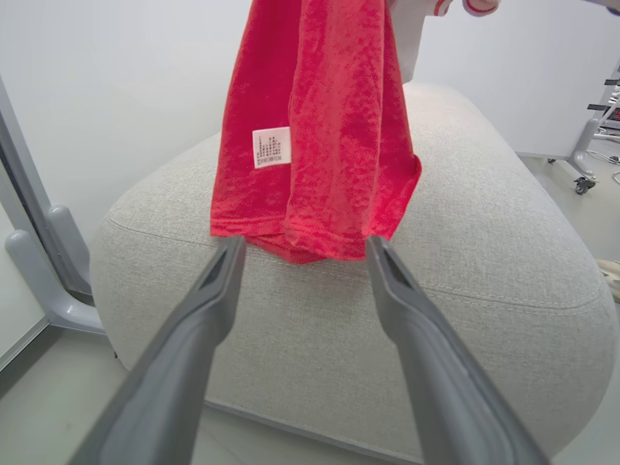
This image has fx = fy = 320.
Q: In this picture, how far from the camera is the spot at pixel column 568, row 436 in mm? Number only.
A: 272
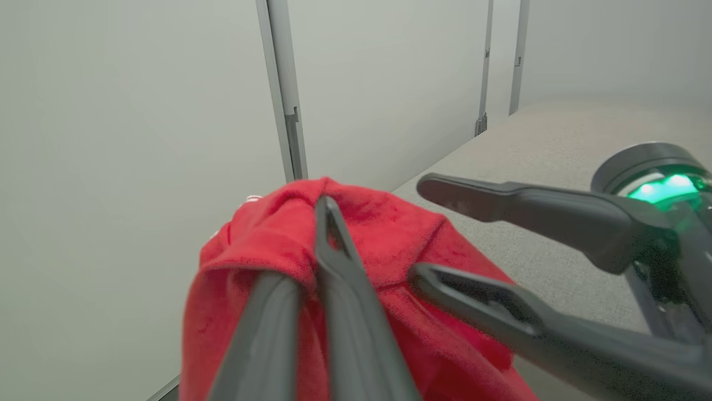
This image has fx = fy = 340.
Q: In this picture, how far from the camera is the spot at pixel column 239, row 112 in mm? Number only.
A: 614
